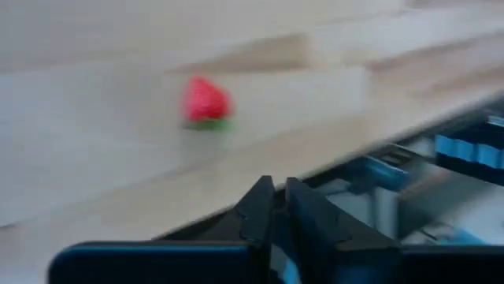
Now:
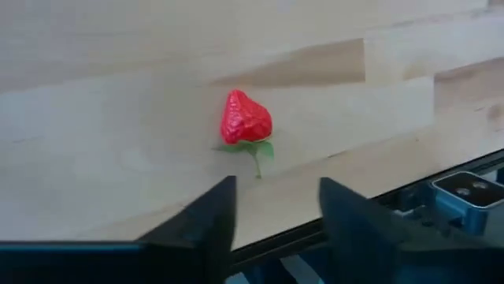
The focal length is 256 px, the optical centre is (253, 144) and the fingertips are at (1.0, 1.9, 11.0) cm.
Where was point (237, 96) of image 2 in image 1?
[198, 83]
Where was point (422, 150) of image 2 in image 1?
[358, 127]
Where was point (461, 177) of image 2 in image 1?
[389, 148]
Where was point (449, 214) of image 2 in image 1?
[377, 177]
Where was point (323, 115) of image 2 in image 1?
[274, 98]
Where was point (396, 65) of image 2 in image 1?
[334, 55]
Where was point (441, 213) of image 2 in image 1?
[372, 177]
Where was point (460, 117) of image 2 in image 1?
[387, 100]
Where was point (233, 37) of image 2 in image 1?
[193, 31]
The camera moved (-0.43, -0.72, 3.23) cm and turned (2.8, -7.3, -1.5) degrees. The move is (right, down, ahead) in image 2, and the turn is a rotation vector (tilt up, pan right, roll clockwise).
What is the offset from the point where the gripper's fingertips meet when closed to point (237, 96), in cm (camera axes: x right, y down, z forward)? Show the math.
Same point in image 1: (198, 83)
Lens distortion: small
Corrected for the turn = (198, 83) rotated by (-2.8, 7.3, 1.5) degrees = (233, 96)
Parallax in x = 233 - 237 = -4 px, too small to triangulate
Depth by eye: about 15.7 cm
Right of the camera = (x - centre x) * depth / focal length = (237 - 253) * 15.7 / 256 = -1.0 cm
Down from the camera = (y - centre y) * depth / focal length = (96 - 144) * 15.7 / 256 = -2.9 cm
From the fingertips = (right, down, depth) - fingertips = (-1.0, -2.9, 15.7) - (1.0, 1.9, 11.0) = (-2.0, -4.8, 4.7) cm
If I closed now, would that point be between the fingertips? no
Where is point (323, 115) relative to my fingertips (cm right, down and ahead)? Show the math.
Same point in image 1: (274, 98)
Lens distortion: small
Corrected for the turn = (274, 98) rotated by (-2.8, 7.3, 1.5) degrees = (308, 111)
Parallax in x = 308 - 323 = -15 px
Pixels from centre = 308 - 253 = 55 px
Depth = (focal length * move right - pixels from centre * move ahead) / parallax = (256 * (-0.43) - 55 * 3.23) / (-15) = (-110.08 - 177.65) / (-15) = -287.73 / (-15) = 19.2 cm
Right of the camera = (x - centre x) * depth / focal length = (323 - 253) * 19.2 / 256 = 5.2 cm
Down from the camera = (y - centre y) * depth / focal length = (115 - 144) * 19.2 / 256 = -2.2 cm
From the fingertips = (right, down, depth) - fingertips = (5.2, -2.2, 19.2) - (1.0, 1.9, 11.0) = (4.2, -4.1, 8.2) cm
If I closed now, would that point be between the fingertips? no
